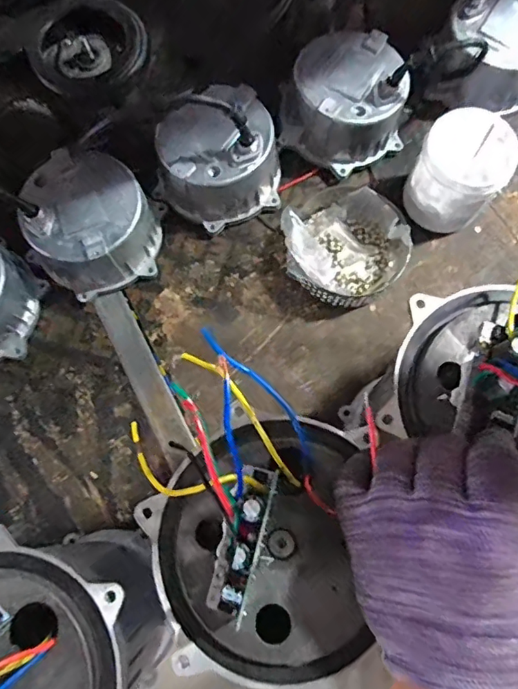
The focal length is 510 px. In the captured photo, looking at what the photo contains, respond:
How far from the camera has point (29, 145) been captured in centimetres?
61.9

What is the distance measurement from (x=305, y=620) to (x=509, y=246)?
0.521m

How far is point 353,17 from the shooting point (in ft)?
2.115

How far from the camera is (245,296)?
604 millimetres

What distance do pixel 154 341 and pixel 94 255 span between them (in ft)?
0.386

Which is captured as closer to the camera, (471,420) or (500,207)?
(471,420)

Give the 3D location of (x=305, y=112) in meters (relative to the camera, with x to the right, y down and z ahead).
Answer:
(0.053, -0.267, 0.586)

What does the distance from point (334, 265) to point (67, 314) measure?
32.3 cm

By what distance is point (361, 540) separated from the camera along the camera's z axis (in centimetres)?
26.5

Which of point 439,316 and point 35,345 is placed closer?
point 439,316

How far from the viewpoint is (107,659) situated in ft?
0.937

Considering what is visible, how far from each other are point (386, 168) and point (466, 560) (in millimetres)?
535

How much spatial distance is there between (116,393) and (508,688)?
0.449 metres

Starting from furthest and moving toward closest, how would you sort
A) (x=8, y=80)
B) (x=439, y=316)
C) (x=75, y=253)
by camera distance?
(x=8, y=80)
(x=75, y=253)
(x=439, y=316)

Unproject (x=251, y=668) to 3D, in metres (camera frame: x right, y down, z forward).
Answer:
(-0.004, 0.178, 0.280)

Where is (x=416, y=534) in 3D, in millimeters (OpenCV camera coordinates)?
(74, 89, 238)

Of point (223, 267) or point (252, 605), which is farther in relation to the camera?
point (223, 267)

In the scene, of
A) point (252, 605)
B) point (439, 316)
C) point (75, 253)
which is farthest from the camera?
point (75, 253)

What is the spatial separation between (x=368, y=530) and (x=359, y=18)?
2.113 feet

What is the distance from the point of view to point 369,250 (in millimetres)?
610

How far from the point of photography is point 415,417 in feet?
1.048

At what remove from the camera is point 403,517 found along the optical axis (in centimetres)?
24.8

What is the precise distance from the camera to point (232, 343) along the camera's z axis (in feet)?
1.931
